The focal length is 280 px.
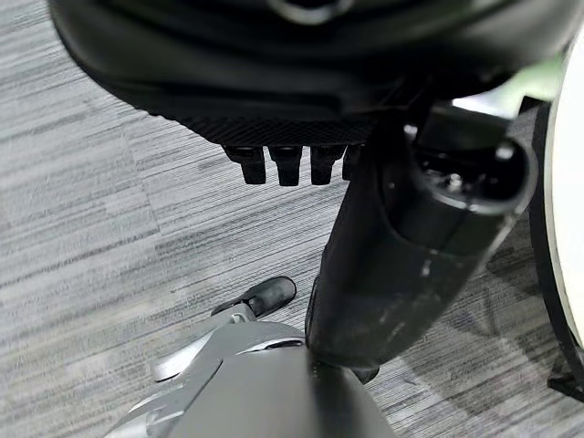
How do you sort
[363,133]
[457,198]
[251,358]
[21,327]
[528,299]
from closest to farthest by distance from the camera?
[457,198] < [363,133] < [251,358] < [21,327] < [528,299]

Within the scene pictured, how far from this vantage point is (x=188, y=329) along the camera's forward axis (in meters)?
0.60

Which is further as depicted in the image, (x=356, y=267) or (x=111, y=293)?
(x=111, y=293)

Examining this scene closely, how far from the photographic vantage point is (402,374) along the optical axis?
0.63 meters

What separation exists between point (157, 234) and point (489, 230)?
2.145 feet

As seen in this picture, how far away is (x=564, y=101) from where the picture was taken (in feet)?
0.98

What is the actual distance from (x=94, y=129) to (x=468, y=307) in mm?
933

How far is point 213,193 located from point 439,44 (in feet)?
2.03

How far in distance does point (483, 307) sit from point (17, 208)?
1054 millimetres

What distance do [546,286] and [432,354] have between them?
1.350 ft

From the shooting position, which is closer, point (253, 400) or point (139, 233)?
point (253, 400)

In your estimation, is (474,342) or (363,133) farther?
(474,342)

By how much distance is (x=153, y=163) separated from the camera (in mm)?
608

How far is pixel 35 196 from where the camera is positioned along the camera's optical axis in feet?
1.91

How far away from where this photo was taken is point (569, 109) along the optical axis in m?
0.30

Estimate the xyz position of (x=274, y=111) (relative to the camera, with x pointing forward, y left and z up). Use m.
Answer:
(0.059, 0.007, 0.025)

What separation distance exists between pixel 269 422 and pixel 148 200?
630 millimetres

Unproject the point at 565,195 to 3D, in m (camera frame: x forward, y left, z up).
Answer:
(0.291, -0.274, 0.036)

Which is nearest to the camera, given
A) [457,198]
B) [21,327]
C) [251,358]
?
[457,198]

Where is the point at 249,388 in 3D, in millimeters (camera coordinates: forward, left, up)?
(104, 21, -59)

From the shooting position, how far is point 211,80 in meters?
0.05

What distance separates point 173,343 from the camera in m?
0.59

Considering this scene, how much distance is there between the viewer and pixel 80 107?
0.60m
